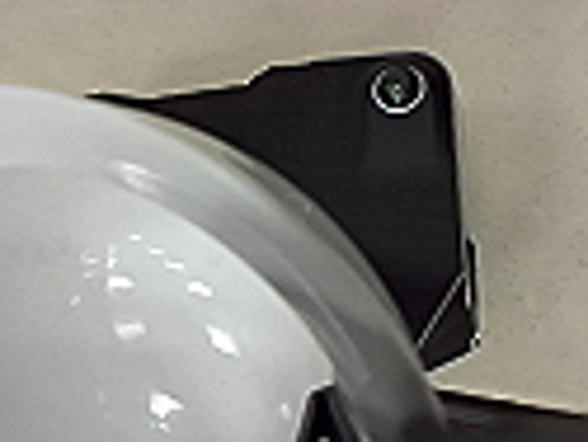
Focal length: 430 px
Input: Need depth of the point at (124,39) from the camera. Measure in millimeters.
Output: 858 mm
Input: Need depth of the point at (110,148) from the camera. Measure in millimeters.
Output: 145 mm
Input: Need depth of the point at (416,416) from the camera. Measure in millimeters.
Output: 133 mm
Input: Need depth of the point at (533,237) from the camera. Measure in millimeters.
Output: 559 mm
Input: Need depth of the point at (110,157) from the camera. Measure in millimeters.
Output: 146 mm
